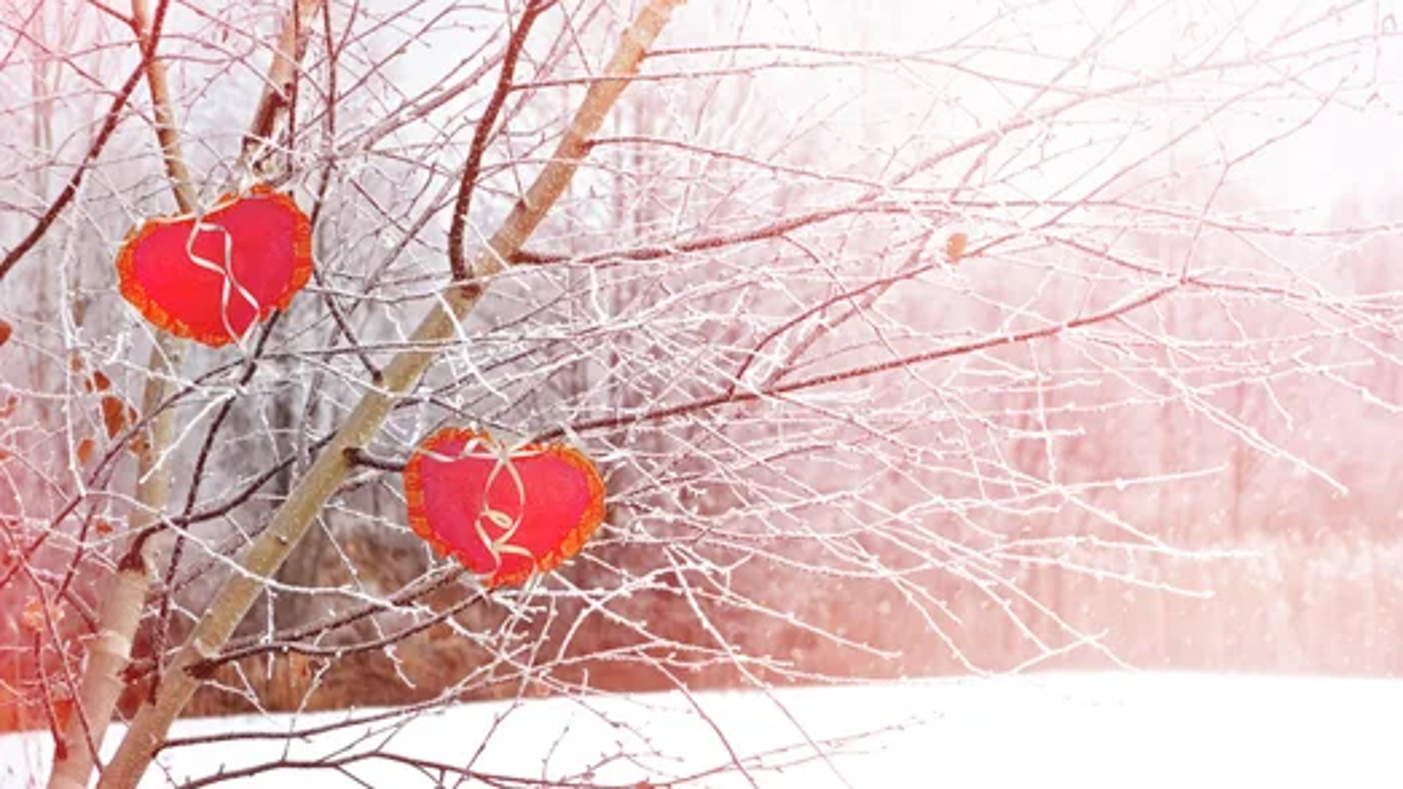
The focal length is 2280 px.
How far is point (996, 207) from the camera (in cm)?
169.6
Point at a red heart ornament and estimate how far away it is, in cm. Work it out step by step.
Pixel: (502, 503)
Edge pixels: (403, 484), (602, 521)
Size in pixels = √((602 − 403)² + (521 − 484)²) = 202 px
Actual size ≈ 15.0 cm
Depth = focal length × actual size ÷ size in pixels = 2280 × 15.0 ÷ 202 = 169.3 cm
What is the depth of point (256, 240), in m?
1.646
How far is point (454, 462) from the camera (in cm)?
170.5
